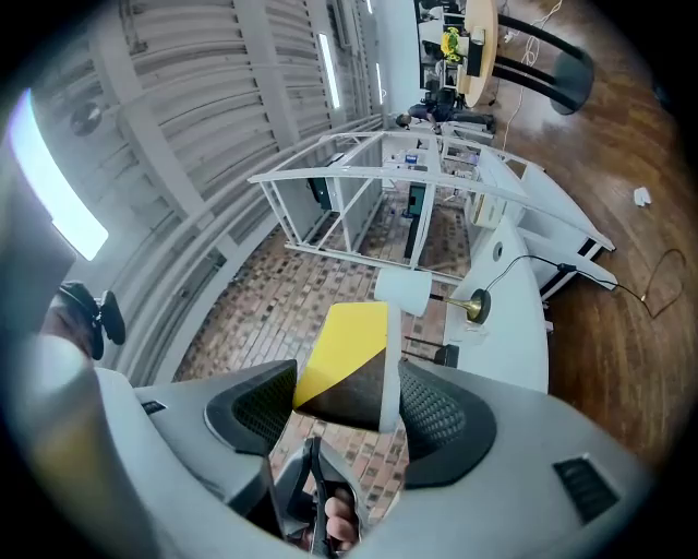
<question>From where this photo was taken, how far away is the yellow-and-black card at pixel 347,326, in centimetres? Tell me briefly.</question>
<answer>The camera is separated from the yellow-and-black card at pixel 347,326 by 12.2 centimetres.</answer>
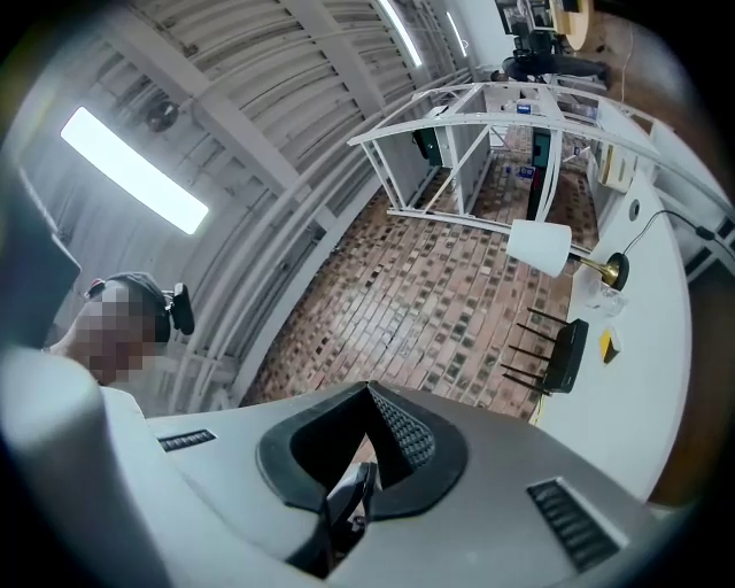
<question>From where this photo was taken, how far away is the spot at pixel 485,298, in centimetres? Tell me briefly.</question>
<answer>The camera is separated from the spot at pixel 485,298 by 87.5 centimetres.</answer>
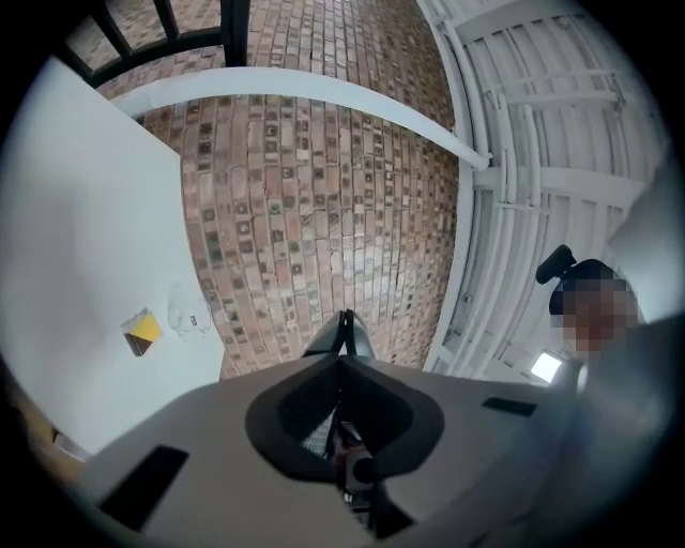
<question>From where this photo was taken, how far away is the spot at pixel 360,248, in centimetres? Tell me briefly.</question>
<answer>The camera is separated from the spot at pixel 360,248 by 91.6 centimetres.</answer>
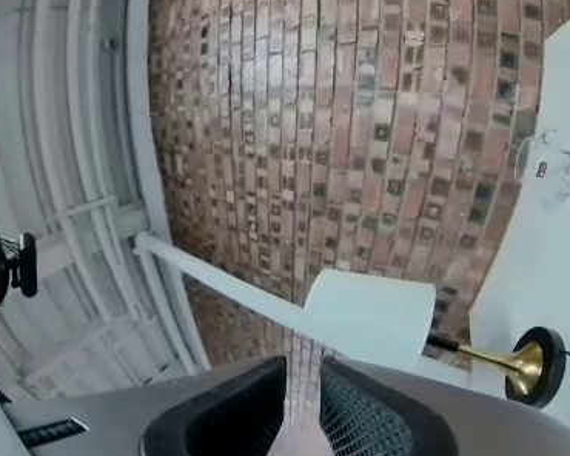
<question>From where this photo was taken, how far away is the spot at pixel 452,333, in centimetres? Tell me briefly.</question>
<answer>The camera is separated from the spot at pixel 452,333 by 77.9 centimetres.</answer>
